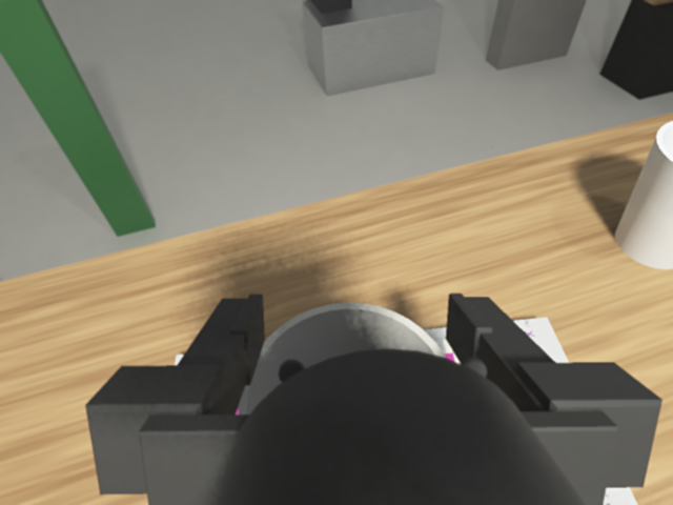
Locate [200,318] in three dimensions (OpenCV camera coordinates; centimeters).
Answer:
(-8.9, 4.3, 28.0)

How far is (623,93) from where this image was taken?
2119 millimetres

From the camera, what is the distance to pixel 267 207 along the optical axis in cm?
169.1

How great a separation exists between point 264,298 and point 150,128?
2.111 metres

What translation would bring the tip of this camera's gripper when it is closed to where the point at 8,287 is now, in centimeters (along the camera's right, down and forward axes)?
(-24.1, 0.1, 14.4)

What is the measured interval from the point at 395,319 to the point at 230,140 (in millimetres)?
1988

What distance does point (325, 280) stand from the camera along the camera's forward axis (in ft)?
0.970

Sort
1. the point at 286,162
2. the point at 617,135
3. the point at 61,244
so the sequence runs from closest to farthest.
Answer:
the point at 617,135
the point at 61,244
the point at 286,162

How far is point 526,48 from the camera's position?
228.0 cm

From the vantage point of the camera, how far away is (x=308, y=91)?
7.464 feet

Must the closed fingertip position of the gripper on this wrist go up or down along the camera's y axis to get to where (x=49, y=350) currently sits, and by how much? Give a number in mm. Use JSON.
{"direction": "down", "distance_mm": 38}

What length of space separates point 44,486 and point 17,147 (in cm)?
237.8

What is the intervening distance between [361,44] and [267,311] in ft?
6.882

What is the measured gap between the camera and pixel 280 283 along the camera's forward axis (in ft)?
0.970

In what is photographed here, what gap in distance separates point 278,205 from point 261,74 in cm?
111.7

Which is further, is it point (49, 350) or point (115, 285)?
point (115, 285)

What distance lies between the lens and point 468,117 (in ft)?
6.700

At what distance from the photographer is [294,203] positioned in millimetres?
1700

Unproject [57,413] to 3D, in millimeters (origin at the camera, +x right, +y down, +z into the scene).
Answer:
(-158, 92, 242)

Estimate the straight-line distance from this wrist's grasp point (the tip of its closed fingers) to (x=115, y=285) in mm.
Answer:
216

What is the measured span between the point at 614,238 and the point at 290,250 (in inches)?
9.25

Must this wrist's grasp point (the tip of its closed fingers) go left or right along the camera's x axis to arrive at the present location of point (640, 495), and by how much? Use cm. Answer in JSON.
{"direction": "right", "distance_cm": 13.8}

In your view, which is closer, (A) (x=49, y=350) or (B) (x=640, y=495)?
(B) (x=640, y=495)

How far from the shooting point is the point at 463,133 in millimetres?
1960

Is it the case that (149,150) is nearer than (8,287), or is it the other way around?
(8,287)

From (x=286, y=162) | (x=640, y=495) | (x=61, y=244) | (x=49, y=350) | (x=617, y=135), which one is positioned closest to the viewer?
(x=640, y=495)

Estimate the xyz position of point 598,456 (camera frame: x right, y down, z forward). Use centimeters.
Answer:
(5.2, 4.1, 8.5)
